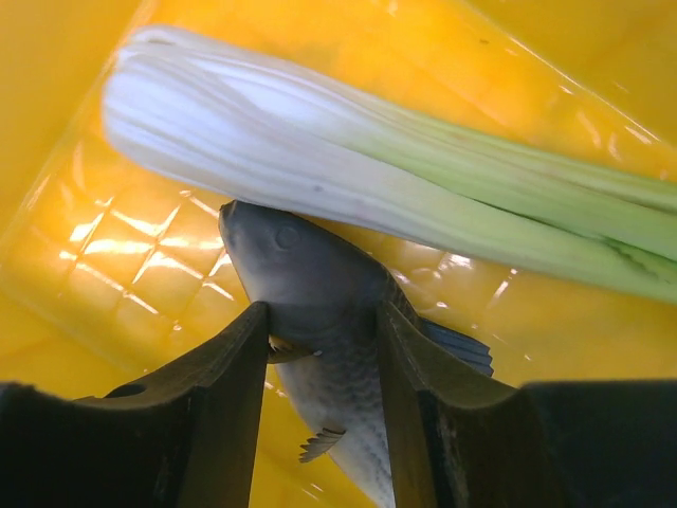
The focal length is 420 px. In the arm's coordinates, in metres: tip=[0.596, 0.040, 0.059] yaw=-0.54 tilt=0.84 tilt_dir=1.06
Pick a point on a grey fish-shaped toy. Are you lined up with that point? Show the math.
Grey fish-shaped toy: pixel (321, 286)
Where the gripper would land, going straight down: (324, 311)
Offset right in the image ~ 0.000 m
Offset up in the image ~ 0.010 m
Image right, in the arm's axes = (cos(yaw), sin(yaw)) = (cos(-0.54), sin(-0.54)) = (0.858, -0.514)
Image up, in the arm's axes = (-sin(yaw), cos(yaw)) = (0.514, 0.858)
Move = offset right * image right + offset up * image up = 0.000 * (0.858, -0.514) + 0.010 * (0.514, 0.858) = (0.005, 0.009) m
New position = tip + move = (0.596, 0.040) + (0.005, 0.009) = (0.601, 0.049) m
Distance to move = sqrt(0.005**2 + 0.009**2) = 0.010 m
Lined up (within 0.02 m)? 0.010 < 0.02, so yes
